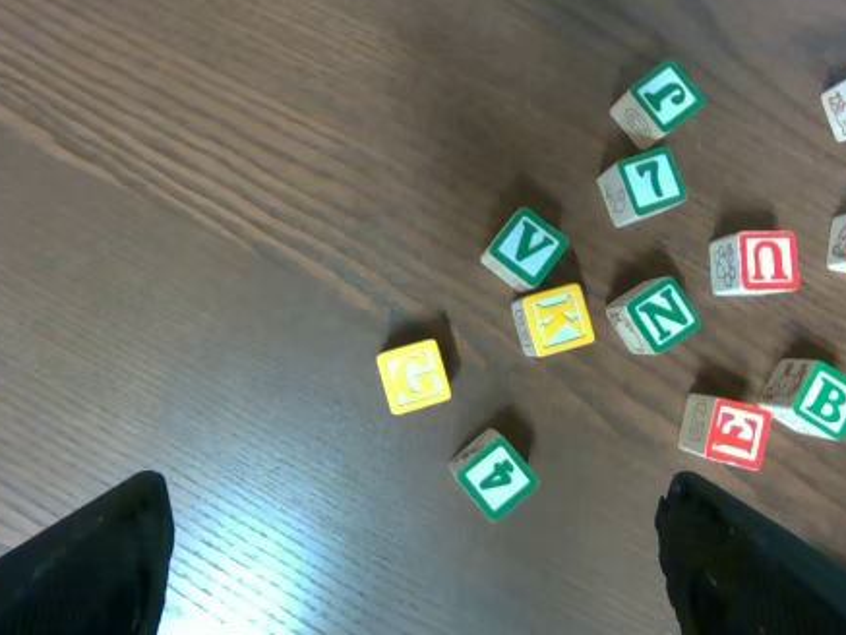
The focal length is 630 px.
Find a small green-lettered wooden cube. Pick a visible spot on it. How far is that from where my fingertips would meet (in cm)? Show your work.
Where the fingertips would meet: pixel (404, 510), depth ≈ 9.5 cm
Small green-lettered wooden cube: pixel (490, 469), depth ≈ 30.1 cm
Forward = object depth − fingertip depth = 30.1 − 9.5 = 20.6 cm
Right of the fingertips ≈ 3.9 cm
Down from the fingertips ≈ 5.3 cm
Distance = √(forward² + right² + down²) = √(20.6² + 3.9² + 5.3²) = 21.6 cm
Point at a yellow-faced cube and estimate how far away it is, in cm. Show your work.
Position in the image: (413, 376)
Edges: (383, 386), (444, 368)
Span in pixels = √((444 − 383)² + (386 − 368)²) = 64 px
True span ≈ 3.1 cm
Depth = focal length × true span ÷ span in pixels = 630 × 3.1 ÷ 64 = 30.5 cm
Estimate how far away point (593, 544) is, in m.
0.329
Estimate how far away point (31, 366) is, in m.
0.326
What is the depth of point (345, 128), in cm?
34.5
